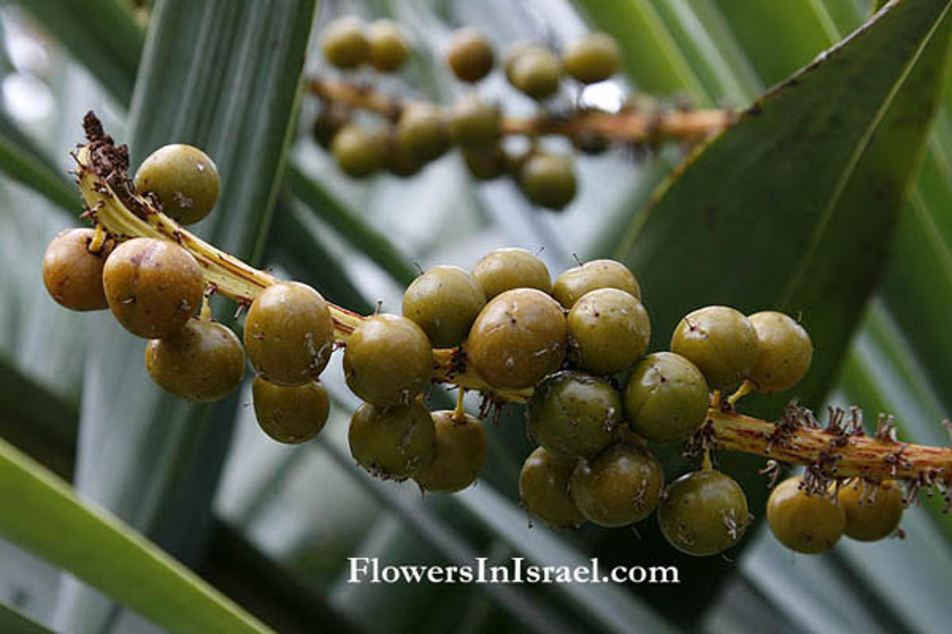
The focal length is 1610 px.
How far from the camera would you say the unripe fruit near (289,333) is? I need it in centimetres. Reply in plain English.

About 22.5 cm.

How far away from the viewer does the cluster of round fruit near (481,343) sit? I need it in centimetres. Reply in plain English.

The cluster of round fruit near (481,343) sits about 22.9 cm away.

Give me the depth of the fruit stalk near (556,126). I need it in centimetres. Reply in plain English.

I'd say 37.2 cm.

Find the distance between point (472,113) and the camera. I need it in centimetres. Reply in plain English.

Somewhere near 36.2 cm.

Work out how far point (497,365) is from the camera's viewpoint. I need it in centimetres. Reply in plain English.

Around 22.7 cm.

